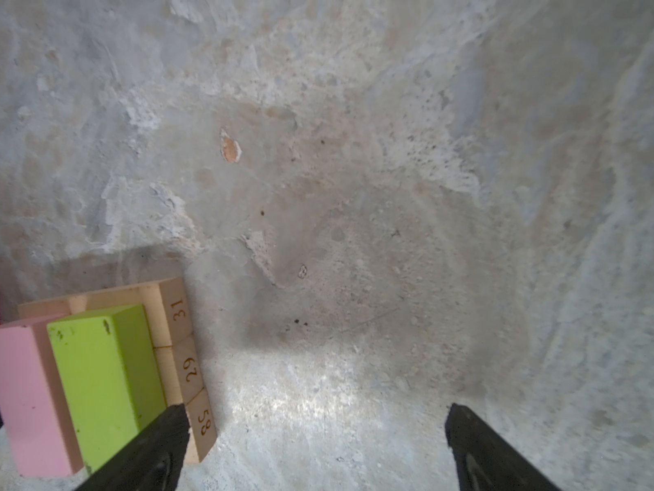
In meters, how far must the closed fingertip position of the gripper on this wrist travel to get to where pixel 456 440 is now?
0.046

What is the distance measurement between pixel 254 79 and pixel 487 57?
8.1 centimetres

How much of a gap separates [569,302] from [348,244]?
7.9 centimetres

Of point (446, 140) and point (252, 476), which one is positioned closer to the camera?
point (446, 140)

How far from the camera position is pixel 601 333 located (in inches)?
3.83

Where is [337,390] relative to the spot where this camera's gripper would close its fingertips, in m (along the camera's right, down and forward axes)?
(0.009, 0.001, 0.022)

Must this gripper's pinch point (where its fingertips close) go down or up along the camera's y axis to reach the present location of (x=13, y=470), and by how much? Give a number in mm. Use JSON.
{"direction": "down", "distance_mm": 68}

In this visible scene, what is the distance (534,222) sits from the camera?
0.098 meters

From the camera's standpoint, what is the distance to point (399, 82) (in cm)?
10.1

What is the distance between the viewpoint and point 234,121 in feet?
0.362

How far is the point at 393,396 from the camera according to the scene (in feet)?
0.358

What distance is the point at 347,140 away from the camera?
0.344 feet

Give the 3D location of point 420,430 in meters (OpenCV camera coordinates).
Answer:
(0.038, 0.070, 0.109)

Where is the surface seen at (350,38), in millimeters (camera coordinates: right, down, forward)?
(8, -68, 102)

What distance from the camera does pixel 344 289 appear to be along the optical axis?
0.109 meters

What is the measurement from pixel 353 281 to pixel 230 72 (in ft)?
0.294

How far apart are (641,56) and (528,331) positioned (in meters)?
0.085

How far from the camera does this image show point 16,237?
130 millimetres

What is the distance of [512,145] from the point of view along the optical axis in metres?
0.097

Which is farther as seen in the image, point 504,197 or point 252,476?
point 252,476

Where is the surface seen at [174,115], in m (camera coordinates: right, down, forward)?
(-0.063, -0.049, 0.114)

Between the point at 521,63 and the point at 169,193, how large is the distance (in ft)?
0.446

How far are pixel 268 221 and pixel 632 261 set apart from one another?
126 mm

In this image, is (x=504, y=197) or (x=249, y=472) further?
(x=249, y=472)

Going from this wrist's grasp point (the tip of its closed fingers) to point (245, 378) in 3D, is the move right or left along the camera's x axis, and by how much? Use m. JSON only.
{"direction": "left", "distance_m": 0.031}
